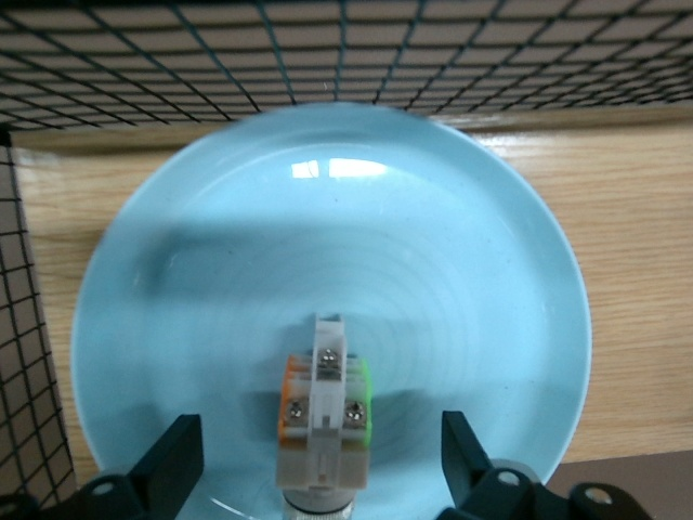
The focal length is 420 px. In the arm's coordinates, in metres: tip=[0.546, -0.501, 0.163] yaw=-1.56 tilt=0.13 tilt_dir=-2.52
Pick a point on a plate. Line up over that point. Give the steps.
Plate: at (196, 281)
Going straight down, the gripper lands at: (323, 423)
Offset right in the picture: about -0.045 m
Offset up in the picture: about 0.057 m
Picture right, in the arm's axes = (cos(yaw), sin(yaw)) = (cos(-1.56), sin(-1.56)) = (0.011, -1.000)
Picture up, in the arm's axes = (-sin(yaw), cos(yaw)) = (1.000, 0.011)
Move = offset right * picture right + offset up * picture up = -0.045 * (0.011, -1.000) + 0.057 * (1.000, 0.011) = (0.057, 0.046) m
Target = tip + move = (0.546, -0.501) + (0.057, 0.046) = (0.603, -0.455) m
Distance to move = sqrt(0.057^2 + 0.046^2) = 0.073 m
Already lined up (within 0.02 m)? 0.073 >= 0.02, so no
